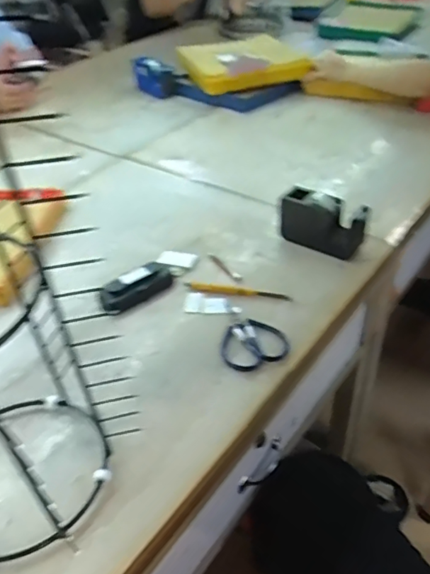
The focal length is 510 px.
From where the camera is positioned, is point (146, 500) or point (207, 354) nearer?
point (146, 500)

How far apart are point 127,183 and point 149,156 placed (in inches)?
5.93

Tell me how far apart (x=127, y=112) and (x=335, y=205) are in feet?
2.13

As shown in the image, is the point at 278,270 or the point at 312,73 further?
the point at 312,73

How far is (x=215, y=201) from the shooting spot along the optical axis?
903mm

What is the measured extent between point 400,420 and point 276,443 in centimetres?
92.5

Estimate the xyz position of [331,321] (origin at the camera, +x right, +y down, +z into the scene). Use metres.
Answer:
(0.154, 0.046, 0.671)

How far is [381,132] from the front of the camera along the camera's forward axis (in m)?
1.20

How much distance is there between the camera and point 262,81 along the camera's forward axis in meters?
1.25

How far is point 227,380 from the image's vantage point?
1.964 ft

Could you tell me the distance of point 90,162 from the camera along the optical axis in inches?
43.10

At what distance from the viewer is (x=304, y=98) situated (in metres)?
1.25

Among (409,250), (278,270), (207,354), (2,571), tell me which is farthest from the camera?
(409,250)

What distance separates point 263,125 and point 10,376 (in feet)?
2.49

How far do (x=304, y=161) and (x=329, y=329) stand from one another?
469 mm

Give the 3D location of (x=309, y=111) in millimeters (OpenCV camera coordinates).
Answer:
(214, -394, 1182)

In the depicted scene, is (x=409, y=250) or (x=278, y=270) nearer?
(x=278, y=270)

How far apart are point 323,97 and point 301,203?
0.65 meters

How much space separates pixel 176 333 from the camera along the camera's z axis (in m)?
0.66

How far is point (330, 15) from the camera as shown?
1.63m

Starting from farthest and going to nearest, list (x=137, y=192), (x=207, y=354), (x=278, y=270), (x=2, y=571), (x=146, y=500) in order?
1. (x=137, y=192)
2. (x=278, y=270)
3. (x=207, y=354)
4. (x=146, y=500)
5. (x=2, y=571)

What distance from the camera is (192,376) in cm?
60.2

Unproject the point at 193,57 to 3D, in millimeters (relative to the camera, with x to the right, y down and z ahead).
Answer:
(-50, -550, 1284)
